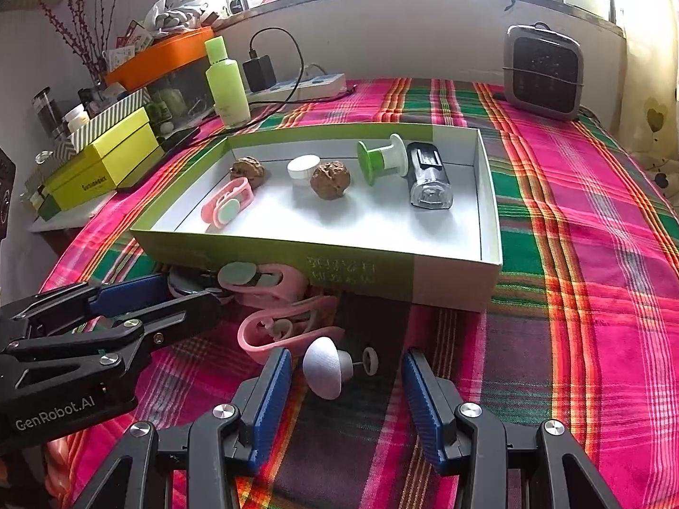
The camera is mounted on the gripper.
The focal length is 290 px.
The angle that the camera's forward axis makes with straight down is 45 degrees.
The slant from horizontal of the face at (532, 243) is 0 degrees.
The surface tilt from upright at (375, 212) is 89 degrees.
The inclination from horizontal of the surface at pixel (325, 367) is 31 degrees.
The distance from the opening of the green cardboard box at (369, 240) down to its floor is 4 centimetres.
